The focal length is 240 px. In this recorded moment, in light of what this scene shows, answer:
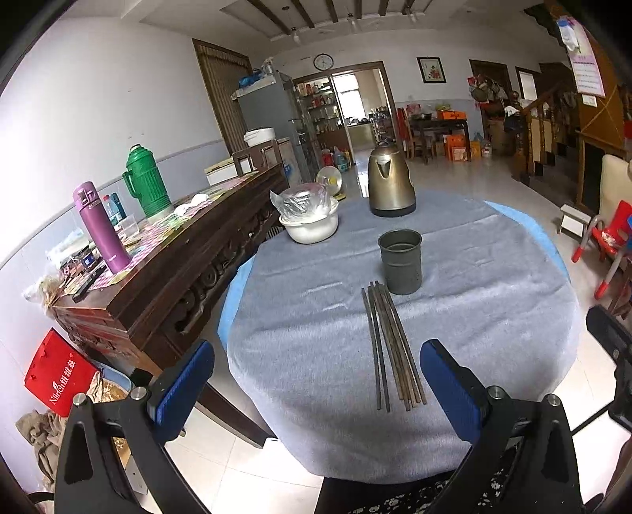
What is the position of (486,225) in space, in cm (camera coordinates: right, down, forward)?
(43.1, -11.5, 49.3)

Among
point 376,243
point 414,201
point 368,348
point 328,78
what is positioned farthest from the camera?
point 328,78

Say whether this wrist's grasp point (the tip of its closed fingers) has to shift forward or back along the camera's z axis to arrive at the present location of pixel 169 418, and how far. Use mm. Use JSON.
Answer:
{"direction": "back", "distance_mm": 71}

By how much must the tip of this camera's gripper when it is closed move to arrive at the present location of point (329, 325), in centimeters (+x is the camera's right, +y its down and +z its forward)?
(2.3, 5.3, 25.5)

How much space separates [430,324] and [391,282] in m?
0.100

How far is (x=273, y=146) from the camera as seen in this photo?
1598 millimetres

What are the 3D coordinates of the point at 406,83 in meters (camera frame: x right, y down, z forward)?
(1.664, -3.437, 3.229)

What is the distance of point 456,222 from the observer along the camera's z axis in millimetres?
547

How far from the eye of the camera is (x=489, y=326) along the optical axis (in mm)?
282

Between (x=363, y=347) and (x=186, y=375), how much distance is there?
290 mm

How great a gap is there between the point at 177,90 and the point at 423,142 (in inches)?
146.62

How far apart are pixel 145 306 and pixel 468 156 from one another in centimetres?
453.3

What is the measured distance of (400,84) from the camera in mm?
3274

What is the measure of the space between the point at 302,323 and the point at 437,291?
239 millimetres

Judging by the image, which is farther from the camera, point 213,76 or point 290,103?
point 290,103

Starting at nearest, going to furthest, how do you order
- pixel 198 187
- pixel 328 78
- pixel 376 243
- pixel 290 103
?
pixel 376 243, pixel 198 187, pixel 290 103, pixel 328 78

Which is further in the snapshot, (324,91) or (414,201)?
(324,91)

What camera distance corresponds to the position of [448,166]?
3.106 meters

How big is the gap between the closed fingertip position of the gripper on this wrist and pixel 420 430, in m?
0.198

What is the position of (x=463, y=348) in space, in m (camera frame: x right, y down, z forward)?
(0.201, 0.104, 0.273)

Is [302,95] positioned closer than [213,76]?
No

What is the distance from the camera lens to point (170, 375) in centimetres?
7.4

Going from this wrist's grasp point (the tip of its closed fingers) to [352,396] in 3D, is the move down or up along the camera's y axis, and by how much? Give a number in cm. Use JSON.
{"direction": "down", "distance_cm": 12.1}

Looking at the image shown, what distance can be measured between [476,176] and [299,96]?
10.347 ft

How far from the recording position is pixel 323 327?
1.263 ft

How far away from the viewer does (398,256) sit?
0.354 m

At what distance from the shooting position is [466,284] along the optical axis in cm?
36.5
